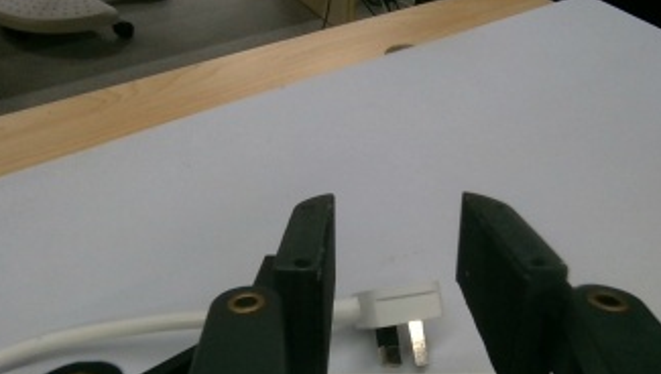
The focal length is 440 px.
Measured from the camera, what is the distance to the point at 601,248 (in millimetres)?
247

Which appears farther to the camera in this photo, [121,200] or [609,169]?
[609,169]

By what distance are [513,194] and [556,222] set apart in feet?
0.101

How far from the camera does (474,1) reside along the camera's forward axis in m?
0.524

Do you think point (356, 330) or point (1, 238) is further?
point (1, 238)

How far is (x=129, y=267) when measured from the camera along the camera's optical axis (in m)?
0.228

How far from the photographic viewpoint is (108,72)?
1418mm

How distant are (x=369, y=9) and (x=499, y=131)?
1.585m

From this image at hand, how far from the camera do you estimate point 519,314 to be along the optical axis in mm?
73

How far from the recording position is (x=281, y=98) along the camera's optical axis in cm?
33.7

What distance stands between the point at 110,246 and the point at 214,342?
0.661ft

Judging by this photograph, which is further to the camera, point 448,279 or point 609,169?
point 609,169

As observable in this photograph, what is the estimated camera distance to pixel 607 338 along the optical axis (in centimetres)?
5.8

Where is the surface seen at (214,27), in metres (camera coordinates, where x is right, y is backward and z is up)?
(-0.422, -1.655, 0.584)

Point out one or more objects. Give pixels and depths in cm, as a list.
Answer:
- white plug (399, 318): 17.9 cm

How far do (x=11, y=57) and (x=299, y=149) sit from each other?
5.182ft

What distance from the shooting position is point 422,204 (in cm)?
26.6

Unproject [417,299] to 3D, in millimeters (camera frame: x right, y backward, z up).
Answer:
(37, -182, -48)
